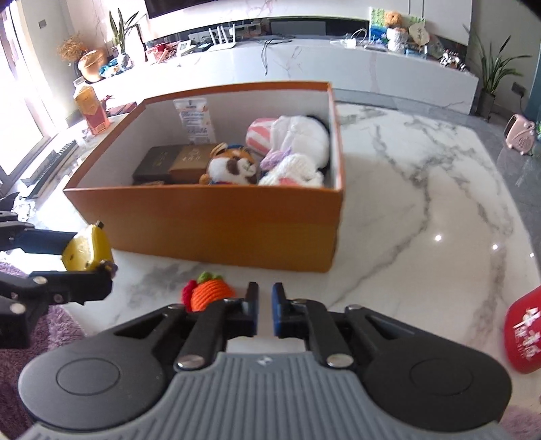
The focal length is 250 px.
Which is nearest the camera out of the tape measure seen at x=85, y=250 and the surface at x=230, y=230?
The tape measure seen at x=85, y=250
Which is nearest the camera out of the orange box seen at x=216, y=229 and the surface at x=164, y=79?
The orange box seen at x=216, y=229
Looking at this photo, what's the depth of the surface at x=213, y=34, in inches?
57.8 inches
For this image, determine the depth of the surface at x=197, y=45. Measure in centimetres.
154.4 centimetres
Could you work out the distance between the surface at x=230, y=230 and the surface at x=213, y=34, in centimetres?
196.1 centimetres
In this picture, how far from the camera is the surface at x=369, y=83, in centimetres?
137.8 centimetres
